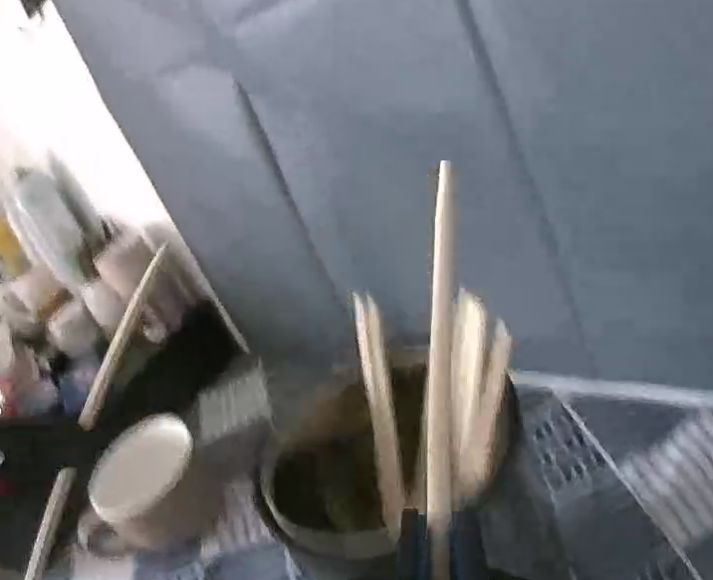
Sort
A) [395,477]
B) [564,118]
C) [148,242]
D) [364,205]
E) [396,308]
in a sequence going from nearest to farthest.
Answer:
[395,477], [564,118], [364,205], [396,308], [148,242]

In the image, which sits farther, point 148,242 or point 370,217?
point 148,242

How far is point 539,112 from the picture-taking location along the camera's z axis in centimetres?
30.4

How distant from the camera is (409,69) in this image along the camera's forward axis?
33.4 centimetres

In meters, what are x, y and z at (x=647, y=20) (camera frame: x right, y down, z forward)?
(0.128, -0.128, 0.239)

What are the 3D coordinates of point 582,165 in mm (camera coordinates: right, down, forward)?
(119, -69, 309)

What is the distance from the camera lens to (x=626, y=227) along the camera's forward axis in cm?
31.5

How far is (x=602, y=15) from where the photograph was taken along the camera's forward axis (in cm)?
25.1

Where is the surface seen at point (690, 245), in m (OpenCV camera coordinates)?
(0.179, -0.029, 0.297)

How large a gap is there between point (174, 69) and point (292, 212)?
0.498ft

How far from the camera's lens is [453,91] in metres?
0.327

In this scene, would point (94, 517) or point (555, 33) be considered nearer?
point (555, 33)

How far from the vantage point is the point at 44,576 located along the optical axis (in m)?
0.478

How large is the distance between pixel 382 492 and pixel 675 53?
0.805 ft

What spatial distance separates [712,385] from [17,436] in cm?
38.3

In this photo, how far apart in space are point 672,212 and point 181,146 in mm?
390

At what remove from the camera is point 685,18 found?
22.7 cm

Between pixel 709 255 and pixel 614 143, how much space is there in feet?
0.267

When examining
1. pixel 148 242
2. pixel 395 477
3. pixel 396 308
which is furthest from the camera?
pixel 148 242

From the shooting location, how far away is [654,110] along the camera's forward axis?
264mm

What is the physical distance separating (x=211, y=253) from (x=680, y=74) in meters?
0.448

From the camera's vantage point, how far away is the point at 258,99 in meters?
0.419

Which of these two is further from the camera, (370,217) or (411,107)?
(370,217)
